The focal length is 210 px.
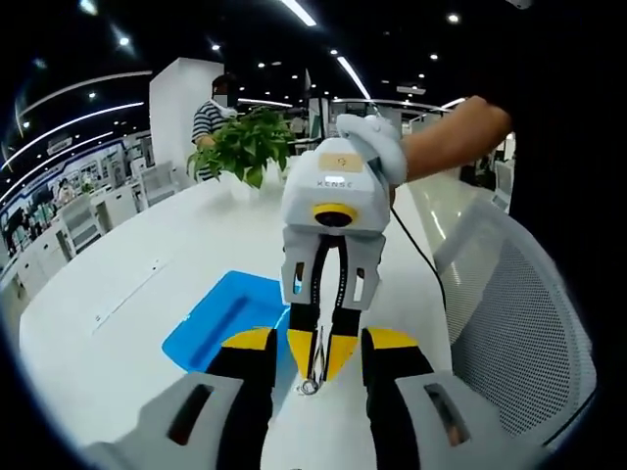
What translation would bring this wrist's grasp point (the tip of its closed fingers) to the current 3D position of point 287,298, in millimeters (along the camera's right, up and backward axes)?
(-28, 9, -44)

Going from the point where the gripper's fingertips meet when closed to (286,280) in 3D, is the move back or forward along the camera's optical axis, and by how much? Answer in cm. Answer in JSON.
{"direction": "forward", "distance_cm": 4.8}

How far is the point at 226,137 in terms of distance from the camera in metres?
0.60

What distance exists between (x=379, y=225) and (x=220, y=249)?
41.6 centimetres

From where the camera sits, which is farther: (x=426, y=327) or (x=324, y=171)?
(x=426, y=327)

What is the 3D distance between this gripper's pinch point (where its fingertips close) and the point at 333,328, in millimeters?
37

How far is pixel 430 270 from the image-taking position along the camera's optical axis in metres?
0.36

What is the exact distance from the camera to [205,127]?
116.2 cm

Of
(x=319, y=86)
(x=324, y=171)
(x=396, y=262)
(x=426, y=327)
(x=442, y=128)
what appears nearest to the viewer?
(x=324, y=171)

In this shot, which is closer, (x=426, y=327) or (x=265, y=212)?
(x=426, y=327)

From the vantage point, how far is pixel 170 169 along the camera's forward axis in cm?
204.6

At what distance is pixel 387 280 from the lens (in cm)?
34.6

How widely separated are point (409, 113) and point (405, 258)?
257.36 inches

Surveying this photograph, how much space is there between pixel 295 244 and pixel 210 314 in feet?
0.61

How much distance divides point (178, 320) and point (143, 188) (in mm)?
2357

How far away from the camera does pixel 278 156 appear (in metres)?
0.66

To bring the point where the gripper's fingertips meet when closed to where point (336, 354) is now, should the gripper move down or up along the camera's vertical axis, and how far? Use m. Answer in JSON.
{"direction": "down", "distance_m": 0.035}

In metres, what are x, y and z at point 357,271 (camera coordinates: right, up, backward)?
(0.031, -0.029, -0.162)

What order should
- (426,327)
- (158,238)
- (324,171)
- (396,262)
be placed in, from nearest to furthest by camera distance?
1. (324,171)
2. (426,327)
3. (396,262)
4. (158,238)

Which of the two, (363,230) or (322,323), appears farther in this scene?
(322,323)

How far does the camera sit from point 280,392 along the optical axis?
0.593 feet

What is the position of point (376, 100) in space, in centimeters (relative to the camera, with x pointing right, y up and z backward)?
(176.3, 409.0, -510.8)

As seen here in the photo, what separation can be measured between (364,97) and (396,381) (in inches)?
264.22

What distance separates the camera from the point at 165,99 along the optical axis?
6.649 feet

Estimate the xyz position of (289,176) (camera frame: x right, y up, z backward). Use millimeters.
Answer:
(-17, 35, -120)

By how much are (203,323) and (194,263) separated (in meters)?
0.21

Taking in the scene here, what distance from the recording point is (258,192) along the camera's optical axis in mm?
766
